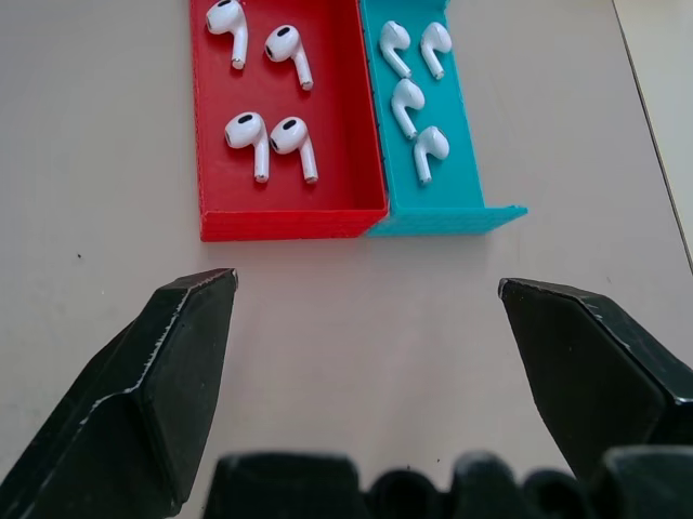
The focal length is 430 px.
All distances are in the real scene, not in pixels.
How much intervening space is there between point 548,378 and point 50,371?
157 millimetres

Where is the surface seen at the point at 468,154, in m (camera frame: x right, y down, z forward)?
(0.069, -0.056, 0.231)

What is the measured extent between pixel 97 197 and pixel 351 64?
5.00 inches

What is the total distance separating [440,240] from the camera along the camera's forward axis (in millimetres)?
216

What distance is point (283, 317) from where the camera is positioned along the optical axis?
180 millimetres

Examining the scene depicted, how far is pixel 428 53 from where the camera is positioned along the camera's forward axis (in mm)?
234

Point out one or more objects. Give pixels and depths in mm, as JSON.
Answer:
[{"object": "earbuds", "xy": [289, 134], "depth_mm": 189}]

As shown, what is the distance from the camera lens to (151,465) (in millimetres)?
64

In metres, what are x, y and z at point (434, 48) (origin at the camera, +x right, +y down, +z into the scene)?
(0.053, -0.117, 0.237)

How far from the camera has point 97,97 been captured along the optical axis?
17.8cm

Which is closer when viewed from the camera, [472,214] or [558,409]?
[558,409]

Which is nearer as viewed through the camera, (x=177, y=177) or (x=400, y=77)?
(x=177, y=177)

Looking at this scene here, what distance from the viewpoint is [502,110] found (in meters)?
0.25

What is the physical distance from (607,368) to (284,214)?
4.67 inches

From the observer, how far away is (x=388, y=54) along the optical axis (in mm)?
227

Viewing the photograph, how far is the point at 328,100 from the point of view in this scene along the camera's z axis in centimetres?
21.1

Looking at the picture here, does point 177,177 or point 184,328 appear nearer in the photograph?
point 184,328

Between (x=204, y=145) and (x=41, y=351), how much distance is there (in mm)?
101
